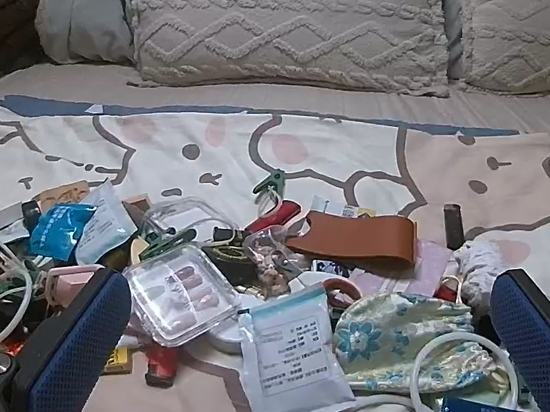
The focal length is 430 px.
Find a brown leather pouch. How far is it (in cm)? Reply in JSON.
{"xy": [383, 241], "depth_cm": 33.0}
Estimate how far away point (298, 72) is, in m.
0.832
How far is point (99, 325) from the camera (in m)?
0.089
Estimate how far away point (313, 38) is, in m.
0.815
